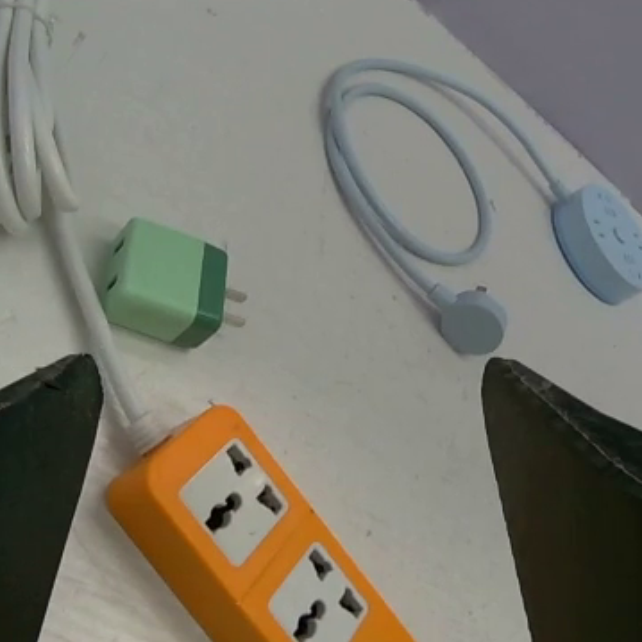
(1) Moving the orange power strip toward the green plug: up or down, as seen in the picture? Format: JSON
Solution: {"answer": "up"}
(2) To reach the orange power strip, does the green plug need to go left or right, judging by the image? Format: JSON
Solution: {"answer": "right"}
(3) Looking at this image, if the gripper moves 6 centimeters forward, will the fingertips travel beyond the green plug? Format: JSON
Solution: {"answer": false}
